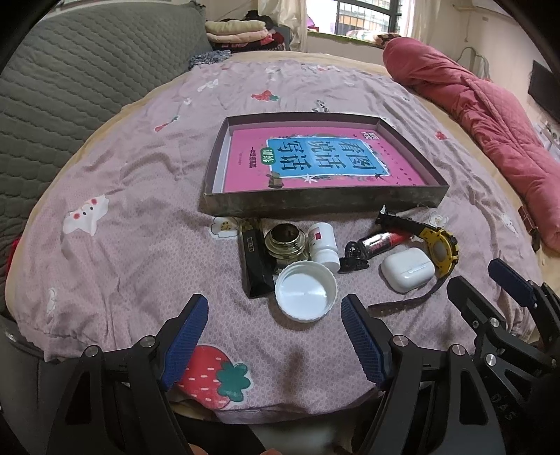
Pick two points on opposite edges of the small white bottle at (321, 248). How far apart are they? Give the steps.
Physical span ≈ 2.6 cm
Endpoints: (309, 250), (337, 246)
Span in the image = √((337 − 309)² + (250 − 246)²) = 28 px
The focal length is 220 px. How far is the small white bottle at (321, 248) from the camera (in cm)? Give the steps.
Distance = focal length × physical span / span in the image = 220 × 2.6 / 28 = 20.4 cm
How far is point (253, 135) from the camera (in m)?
0.340
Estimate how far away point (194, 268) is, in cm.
18.9
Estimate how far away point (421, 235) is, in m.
0.210
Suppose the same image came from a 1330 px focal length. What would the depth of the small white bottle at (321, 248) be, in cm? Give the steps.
Distance = focal length × physical span / span in the image = 1330 × 2.6 / 28 = 123.5 cm
